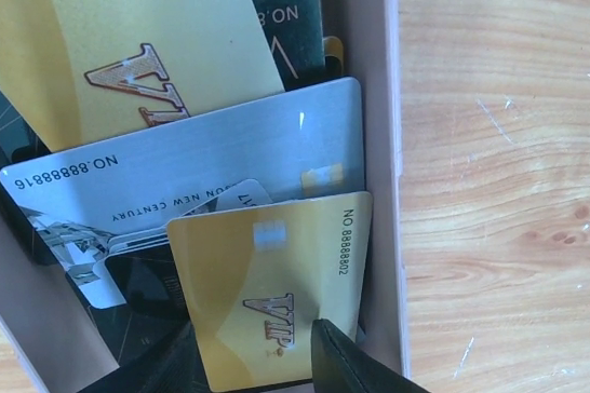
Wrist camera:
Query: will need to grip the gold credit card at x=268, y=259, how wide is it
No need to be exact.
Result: ~0.05 meters
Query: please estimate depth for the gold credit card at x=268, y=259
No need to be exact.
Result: ~0.13 meters
